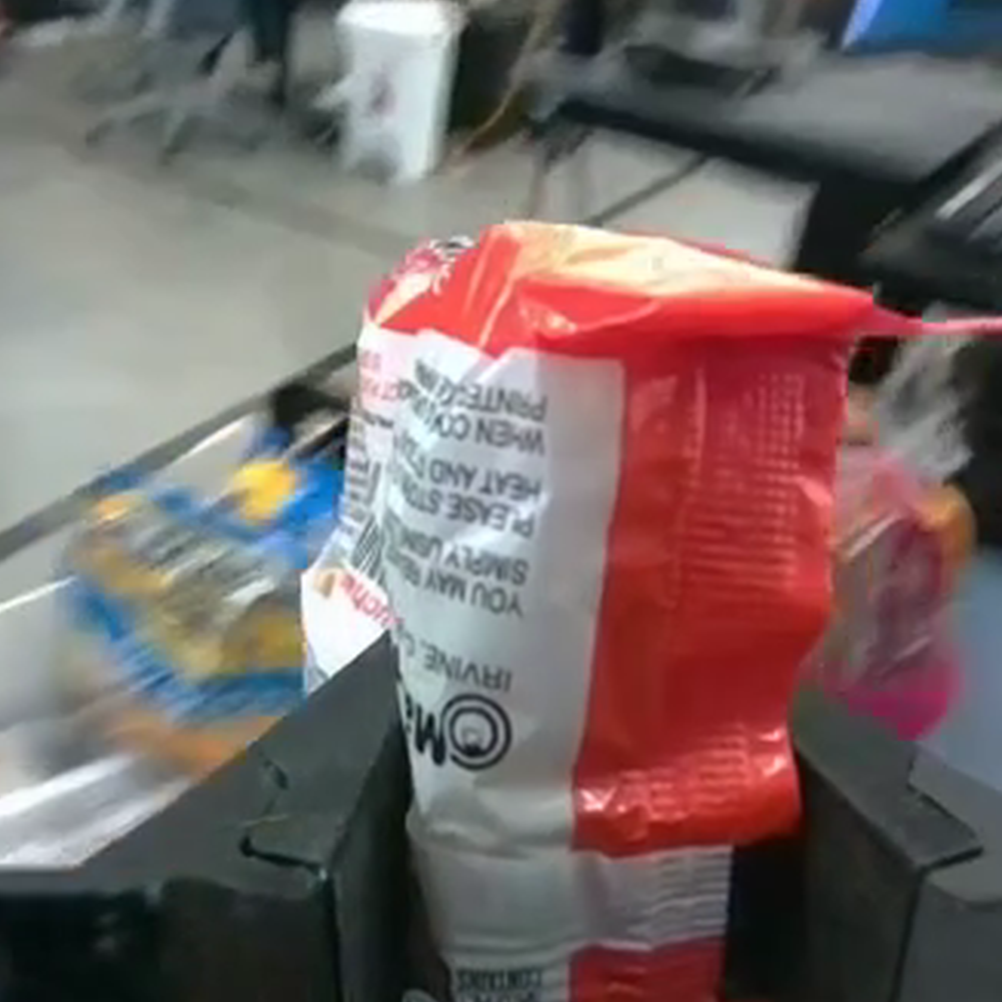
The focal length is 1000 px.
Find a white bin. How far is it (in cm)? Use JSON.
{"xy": [398, 26], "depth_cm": 378.9}
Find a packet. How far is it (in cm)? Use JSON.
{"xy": [600, 493], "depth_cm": 6.8}
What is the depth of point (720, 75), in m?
1.084
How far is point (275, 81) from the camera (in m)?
4.386
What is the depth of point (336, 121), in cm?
432.0
